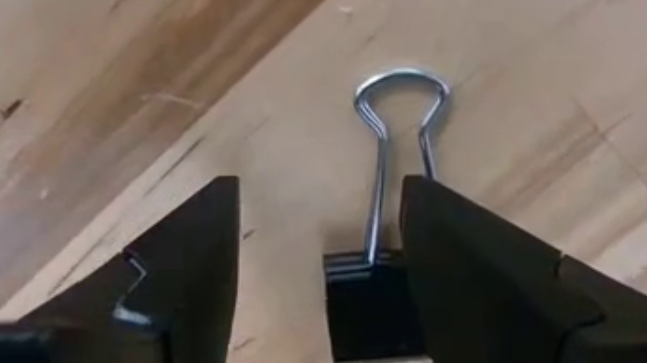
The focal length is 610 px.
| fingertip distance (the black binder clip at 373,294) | 0.020 metres |
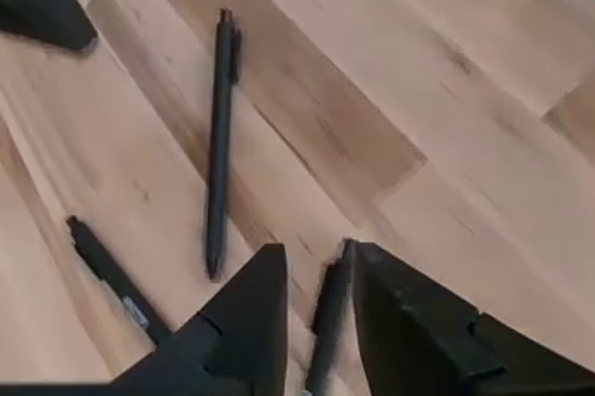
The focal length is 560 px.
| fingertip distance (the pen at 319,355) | 0.132 metres |
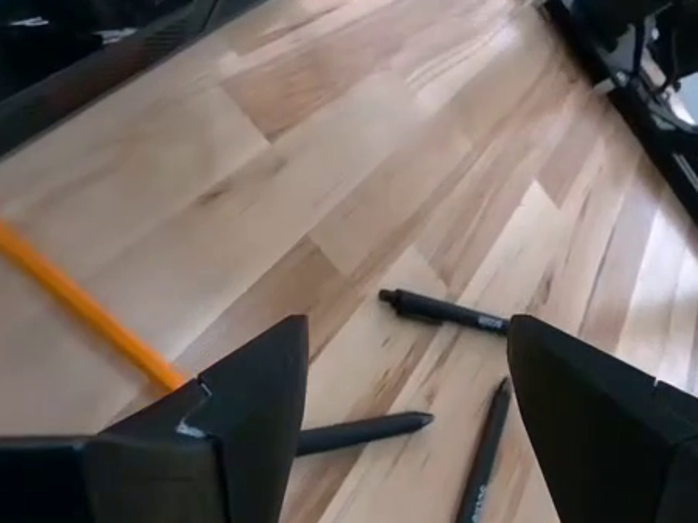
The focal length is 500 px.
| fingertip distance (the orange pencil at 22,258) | 0.146 metres |
